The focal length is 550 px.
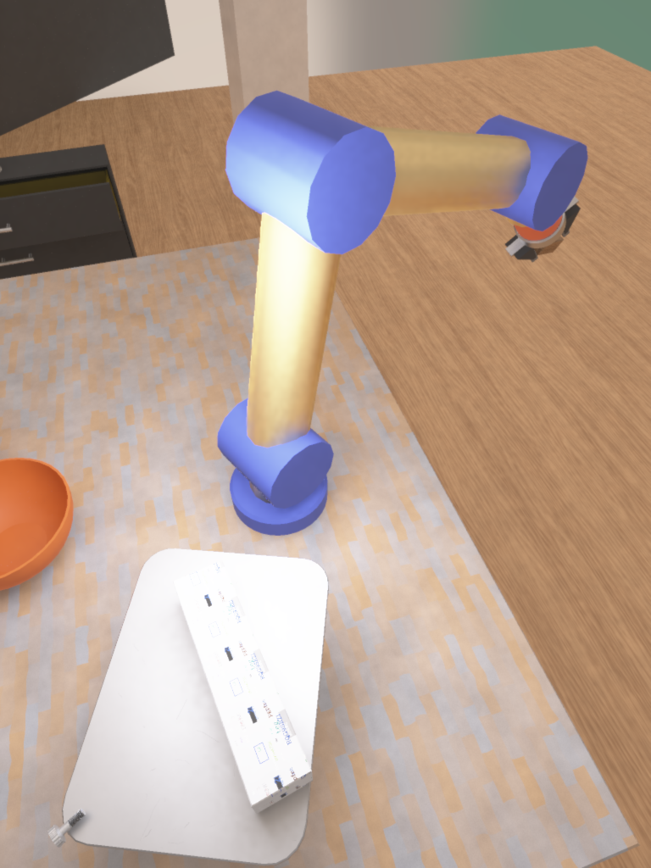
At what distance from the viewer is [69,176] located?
65.95 inches

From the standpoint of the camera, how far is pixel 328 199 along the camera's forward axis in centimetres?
41.9

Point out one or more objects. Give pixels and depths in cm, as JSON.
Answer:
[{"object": "bolt", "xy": [67, 826], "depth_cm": 39.7}]

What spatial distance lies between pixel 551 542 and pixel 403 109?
352.9 centimetres

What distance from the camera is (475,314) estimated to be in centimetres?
240.3

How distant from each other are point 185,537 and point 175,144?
361.3 centimetres

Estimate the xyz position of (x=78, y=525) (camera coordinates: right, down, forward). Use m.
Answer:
(-0.319, 0.118, 0.712)

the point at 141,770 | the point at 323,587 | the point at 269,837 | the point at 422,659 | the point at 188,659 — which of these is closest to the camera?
the point at 269,837

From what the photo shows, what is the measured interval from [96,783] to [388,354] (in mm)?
1949

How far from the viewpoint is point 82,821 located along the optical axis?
407 mm

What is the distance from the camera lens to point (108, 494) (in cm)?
74.3

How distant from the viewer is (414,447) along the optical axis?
79.4 centimetres

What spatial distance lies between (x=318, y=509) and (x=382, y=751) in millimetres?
275

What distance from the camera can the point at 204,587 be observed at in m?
0.488

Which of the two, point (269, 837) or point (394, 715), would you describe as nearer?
point (269, 837)

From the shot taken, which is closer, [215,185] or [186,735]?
[186,735]

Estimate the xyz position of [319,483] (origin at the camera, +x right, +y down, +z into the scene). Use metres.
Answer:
(-0.007, 0.061, 0.682)

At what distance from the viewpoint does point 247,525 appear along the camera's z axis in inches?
27.67
